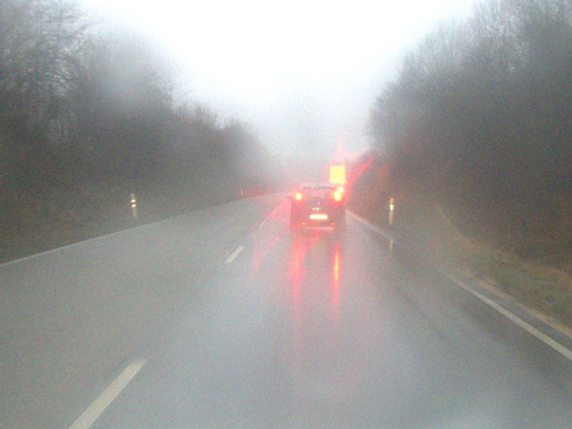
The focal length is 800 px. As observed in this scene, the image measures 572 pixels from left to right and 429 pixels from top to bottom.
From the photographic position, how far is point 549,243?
932 inches

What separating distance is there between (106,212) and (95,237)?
12869 millimetres

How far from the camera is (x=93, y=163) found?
130ft

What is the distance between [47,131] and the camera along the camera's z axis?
34003 millimetres

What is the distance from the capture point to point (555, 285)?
1125 cm

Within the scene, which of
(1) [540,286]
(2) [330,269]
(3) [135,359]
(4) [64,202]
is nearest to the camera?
(3) [135,359]

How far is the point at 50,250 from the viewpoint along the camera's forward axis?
16.9m

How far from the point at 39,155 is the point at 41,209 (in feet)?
19.4

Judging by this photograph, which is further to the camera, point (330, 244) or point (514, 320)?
point (330, 244)

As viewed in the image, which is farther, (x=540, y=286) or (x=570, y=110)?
(x=570, y=110)

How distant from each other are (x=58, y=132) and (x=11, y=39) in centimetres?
1113

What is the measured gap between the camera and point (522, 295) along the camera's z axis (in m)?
11.2

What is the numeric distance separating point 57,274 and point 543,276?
311 inches

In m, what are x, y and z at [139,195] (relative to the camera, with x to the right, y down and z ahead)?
(-5.23, -0.65, 28.83)

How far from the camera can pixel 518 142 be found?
85.6ft

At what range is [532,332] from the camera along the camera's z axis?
8245mm

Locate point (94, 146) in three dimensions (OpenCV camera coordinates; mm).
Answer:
(-9438, -3204, 39805)

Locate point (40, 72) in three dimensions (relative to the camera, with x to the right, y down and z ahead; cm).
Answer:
(-921, -511, 3034)

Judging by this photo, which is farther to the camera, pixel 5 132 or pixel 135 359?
pixel 5 132

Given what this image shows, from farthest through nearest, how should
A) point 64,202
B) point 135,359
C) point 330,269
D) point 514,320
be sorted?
point 64,202
point 330,269
point 514,320
point 135,359

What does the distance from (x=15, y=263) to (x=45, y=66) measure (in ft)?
57.6

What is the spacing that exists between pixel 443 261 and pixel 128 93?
32255 mm

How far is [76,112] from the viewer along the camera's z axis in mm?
37640
